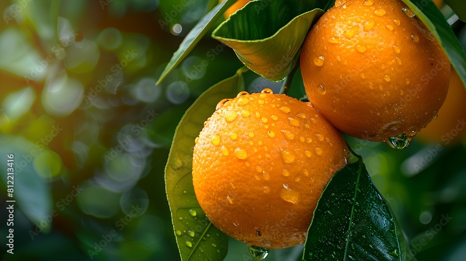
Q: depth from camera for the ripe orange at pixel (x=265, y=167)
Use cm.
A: approximately 27.0 cm
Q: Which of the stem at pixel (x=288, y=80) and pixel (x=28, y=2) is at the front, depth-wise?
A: the stem at pixel (x=288, y=80)
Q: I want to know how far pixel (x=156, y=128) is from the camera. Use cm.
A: approximately 47.0 cm
